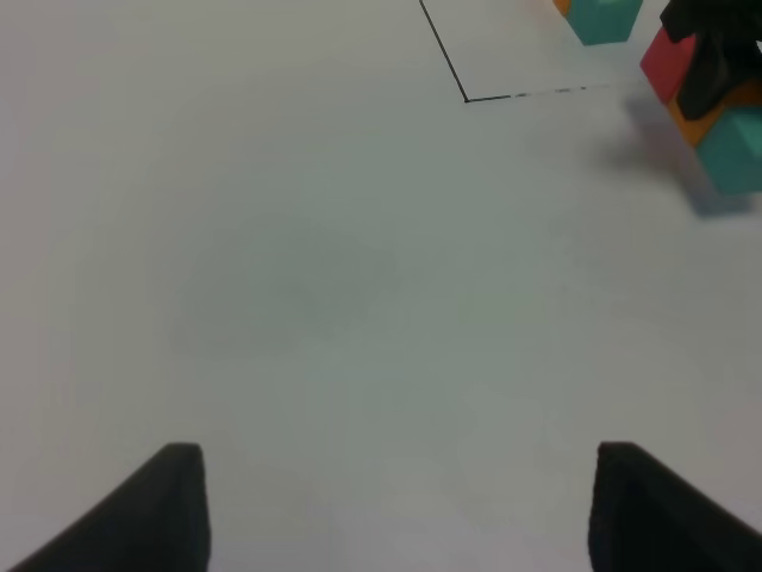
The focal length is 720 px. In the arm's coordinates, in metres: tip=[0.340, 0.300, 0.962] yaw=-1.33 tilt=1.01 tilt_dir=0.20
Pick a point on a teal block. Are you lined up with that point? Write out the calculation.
Teal block: pixel (729, 149)
Going straight down, the gripper lands: below the image
Gap right in the image ≈ 0.213 m
Gap up in the image ≈ 0.267 m
Image right, in the arm's axes = (cos(yaw), sin(yaw)) = (cos(-1.33), sin(-1.33)) = (0.238, -0.971)
Image up, in the arm's axes = (-sin(yaw), cos(yaw)) = (0.971, 0.238)
Move = gap right × image right + gap up × image up = 0.213 × (0.238, -0.971) + 0.267 × (0.971, 0.238) = (0.310, -0.143) m
Target = tip + move = (0.340, 0.300) + (0.310, -0.143) = (0.650, 0.157) m
Distance to move = √(0.310² + (-0.143)²) = 0.341 m
Lined up (within 0.02 m)? 0.341 ≥ 0.02, so no
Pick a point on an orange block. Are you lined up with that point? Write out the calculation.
Orange block: pixel (744, 98)
Going straight down, the gripper lands: below the image
Gap right in the image ≈ 0.219 m
Gap up in the image ≈ 0.288 m
Image right, in the arm's axes = (cos(yaw), sin(yaw)) = (cos(-1.33), sin(-1.33)) = (0.238, -0.971)
Image up, in the arm's axes = (-sin(yaw), cos(yaw)) = (0.971, 0.238)
Move = gap right × image right + gap up × image up = 0.219 × (0.238, -0.971) + 0.288 × (0.971, 0.238) = (0.332, -0.144) m
Target = tip + move = (0.340, 0.300) + (0.332, -0.144) = (0.672, 0.156) m
Distance to move = √(0.332² + (-0.144)²) = 0.362 m
Lined up (within 0.02 m)? 0.362 ≥ 0.02, so no
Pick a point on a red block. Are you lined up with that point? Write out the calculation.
Red block: pixel (664, 62)
Going straight down, the gripper lands: below the image
Gap right in the image ≈ 0.190 m
Gap up in the image ≈ 0.343 m
Image right, in the arm's axes = (cos(yaw), sin(yaw)) = (cos(-1.33), sin(-1.33)) = (0.238, -0.971)
Image up, in the arm's axes = (-sin(yaw), cos(yaw)) = (0.971, 0.238)
Move = gap right × image right + gap up × image up = 0.190 × (0.238, -0.971) + 0.343 × (0.971, 0.238) = (0.378, -0.103) m
Target = tip + move = (0.340, 0.300) + (0.378, -0.103) = (0.718, 0.197) m
Distance to move = √(0.378² + (-0.103)²) = 0.392 m
Lined up (within 0.02 m)? 0.392 ≥ 0.02, so no
